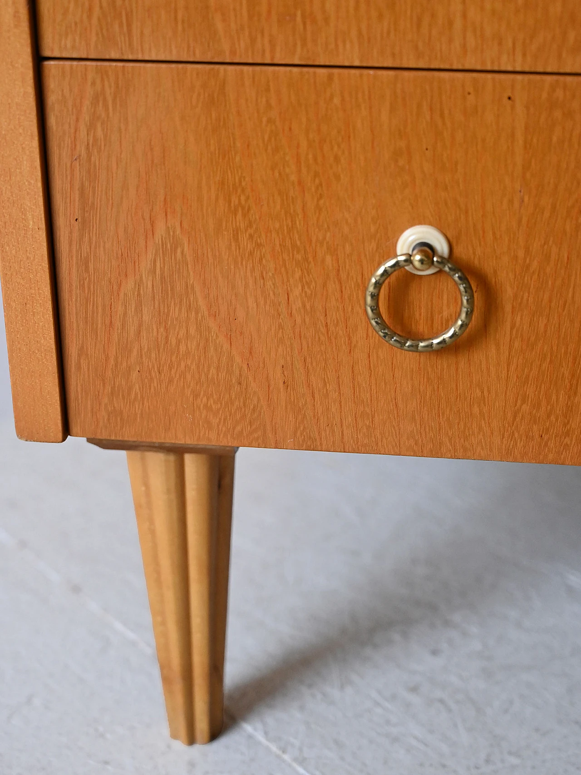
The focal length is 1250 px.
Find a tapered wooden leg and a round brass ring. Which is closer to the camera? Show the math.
Tapered wooden leg: pixel (187, 579), depth: about 67.3 cm
Round brass ring: pixel (426, 342), depth: about 52.3 cm
Depths: 52.3 < 67.3
Answer: round brass ring
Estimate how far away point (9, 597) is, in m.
0.86
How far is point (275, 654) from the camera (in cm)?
80.0
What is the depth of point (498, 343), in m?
0.53
